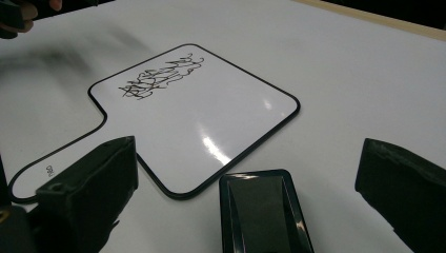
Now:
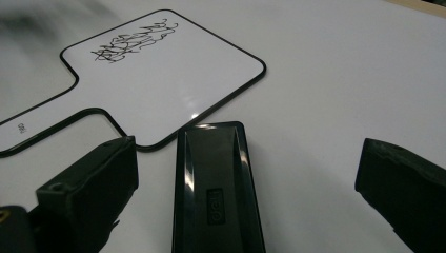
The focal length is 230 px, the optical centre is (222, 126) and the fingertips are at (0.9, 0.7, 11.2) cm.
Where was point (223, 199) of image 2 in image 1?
out of view
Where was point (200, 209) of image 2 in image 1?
out of view
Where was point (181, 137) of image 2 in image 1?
[223, 188]
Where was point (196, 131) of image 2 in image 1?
[238, 181]
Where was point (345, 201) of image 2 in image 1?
out of view
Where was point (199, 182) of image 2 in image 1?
[249, 243]
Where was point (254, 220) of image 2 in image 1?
out of view
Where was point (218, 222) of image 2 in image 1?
out of view
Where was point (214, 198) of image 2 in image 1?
out of view
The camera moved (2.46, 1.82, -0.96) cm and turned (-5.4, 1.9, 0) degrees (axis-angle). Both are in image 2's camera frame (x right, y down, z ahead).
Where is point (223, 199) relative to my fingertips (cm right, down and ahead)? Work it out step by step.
Match in image 1: out of view, so can't triangulate
Depth by eye ≈ 13.3 cm
Right of the camera = (x − centre x) × depth ÷ focal length = (223 − 222) × 13.3 ÷ 230 = 0.1 cm
Down from the camera = (y − centre y) × depth ÷ focal length = (199 − 126) × 13.3 ÷ 230 = 4.2 cm
Offset = (right, down, depth) − fingertips = (0.1, 4.2, 13.3) − (0.9, 0.7, 11.2) = (-0.8, 3.5, 2.1) cm
Would the fingertips close on that exact spot? no
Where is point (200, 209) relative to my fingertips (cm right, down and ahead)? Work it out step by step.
Match in image 1: out of view, so can't triangulate
Depth by eye ≈ 13.0 cm
Right of the camera = (x − centre x) × depth ÷ focal length = (200 − 222) × 13.0 ÷ 230 = -1.2 cm
Down from the camera = (y − centre y) × depth ÷ focal length = (209 − 126) × 13.0 ÷ 230 = 4.7 cm
Offset = (right, down, depth) − fingertips = (-1.2, 4.7, 13.0) − (0.9, 0.7, 11.2) = (-2.1, 4.0, 1.8) cm
Would the fingertips close on that exact spot? no
